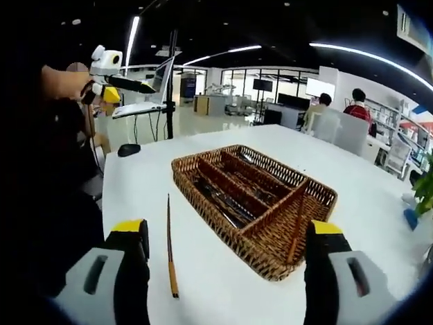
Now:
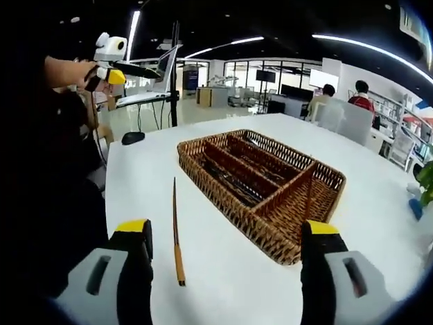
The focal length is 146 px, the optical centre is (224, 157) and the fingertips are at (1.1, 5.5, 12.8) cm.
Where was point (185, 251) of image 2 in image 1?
[178, 266]
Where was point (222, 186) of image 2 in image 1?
[213, 207]
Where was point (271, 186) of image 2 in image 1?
[261, 207]
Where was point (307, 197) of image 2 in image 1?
[297, 214]
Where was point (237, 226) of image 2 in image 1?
[227, 244]
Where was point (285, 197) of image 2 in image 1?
[276, 215]
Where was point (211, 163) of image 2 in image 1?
[205, 180]
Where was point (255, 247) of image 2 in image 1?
[245, 264]
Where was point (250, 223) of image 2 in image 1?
[239, 243]
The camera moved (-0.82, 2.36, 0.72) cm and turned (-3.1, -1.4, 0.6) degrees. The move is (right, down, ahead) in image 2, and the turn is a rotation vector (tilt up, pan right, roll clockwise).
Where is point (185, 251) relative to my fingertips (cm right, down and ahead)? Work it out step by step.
Match in image 1: (178, 266)
Lens distortion: too large to triangulate
Depth by eye ≈ 16.9 cm
Right of the camera ≈ -5.4 cm
Down from the camera ≈ 13.3 cm
Offset = (right, down, depth) − fingertips = (-5.4, 13.3, 16.9) − (1.1, 5.5, 12.8) = (-6.5, 7.8, 4.1) cm
Between the fingers? no
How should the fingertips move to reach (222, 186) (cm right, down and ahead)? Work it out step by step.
Match in image 1: (213, 207)
Lens distortion: too large to triangulate
Depth by eye ≈ 22.4 cm
Right of the camera ≈ -0.3 cm
Down from the camera ≈ 4.6 cm
Offset = (right, down, depth) − fingertips = (-0.3, 4.6, 22.4) − (1.1, 5.5, 12.8) = (-1.4, -0.9, 9.6) cm
Between the fingers? no
